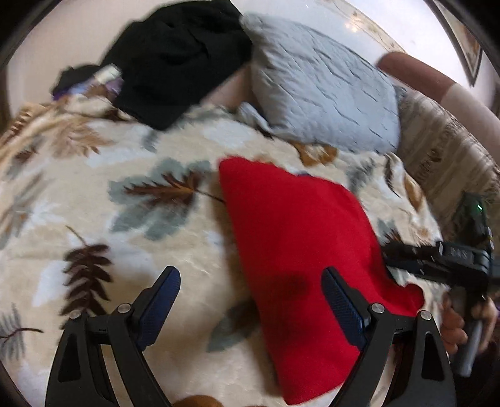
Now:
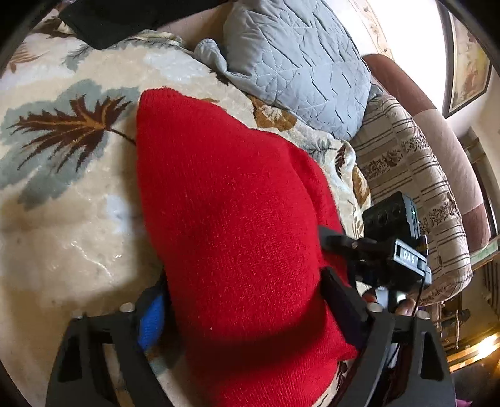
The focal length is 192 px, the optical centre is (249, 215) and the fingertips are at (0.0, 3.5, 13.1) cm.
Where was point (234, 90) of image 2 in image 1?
[279, 142]
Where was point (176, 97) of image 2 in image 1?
[240, 163]
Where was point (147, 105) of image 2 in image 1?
[223, 174]
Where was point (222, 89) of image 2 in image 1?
[270, 144]
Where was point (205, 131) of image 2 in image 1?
[265, 184]
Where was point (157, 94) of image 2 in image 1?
[228, 164]
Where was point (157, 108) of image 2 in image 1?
[230, 174]
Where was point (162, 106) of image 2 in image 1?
[233, 172]
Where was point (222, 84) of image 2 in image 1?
[268, 140]
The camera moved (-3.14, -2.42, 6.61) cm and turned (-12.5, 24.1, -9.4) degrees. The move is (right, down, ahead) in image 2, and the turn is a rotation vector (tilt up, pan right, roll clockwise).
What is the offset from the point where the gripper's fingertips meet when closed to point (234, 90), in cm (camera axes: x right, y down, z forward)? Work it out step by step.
Match in image 1: (279, 142)
Lens distortion: too large to triangulate
Depth by eye ~ 25.1 cm
Right of the camera ~ -2.3 cm
Down from the camera ~ -19.4 cm
From the fingertips = (right, down, depth) - fingertips = (-2.3, -19.4, 25.1) - (0.0, 3.5, 13.1) = (-2.3, -22.9, 12.0) cm
If I closed now, would that point be between the fingertips? no
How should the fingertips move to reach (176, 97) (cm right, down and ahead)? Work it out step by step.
Match in image 1: (240, 163)
Lens distortion: too large to triangulate
Depth by eye ~ 12.3 cm
Right of the camera ~ -5.8 cm
Down from the camera ~ -9.3 cm
From the fingertips = (right, down, depth) - fingertips = (-5.8, -9.3, 12.3) - (0.0, 3.5, 13.1) = (-5.8, -12.8, -0.8) cm
If I closed now, would that point be between the fingertips? no
